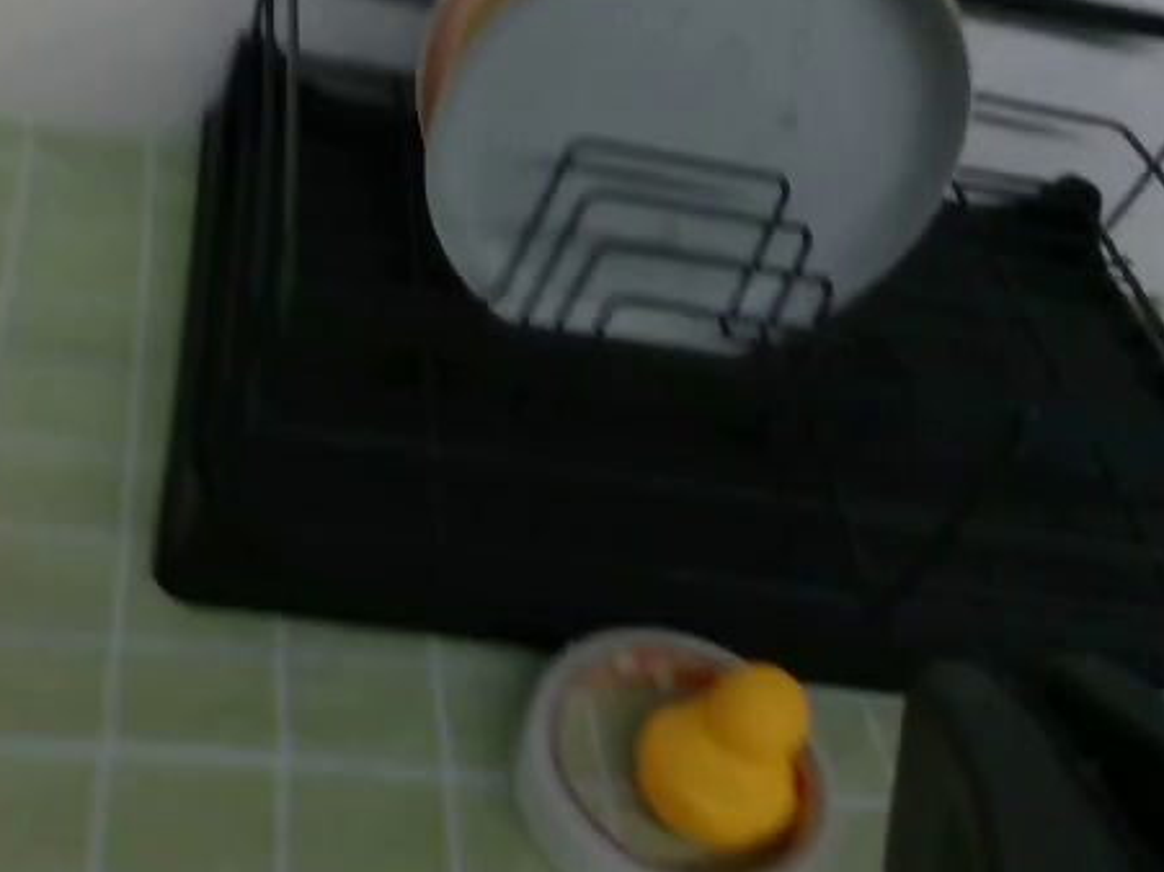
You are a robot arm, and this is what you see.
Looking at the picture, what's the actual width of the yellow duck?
About 0.050 m, judging by the image.

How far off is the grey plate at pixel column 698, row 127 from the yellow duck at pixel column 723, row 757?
Best guess: 0.224 m.

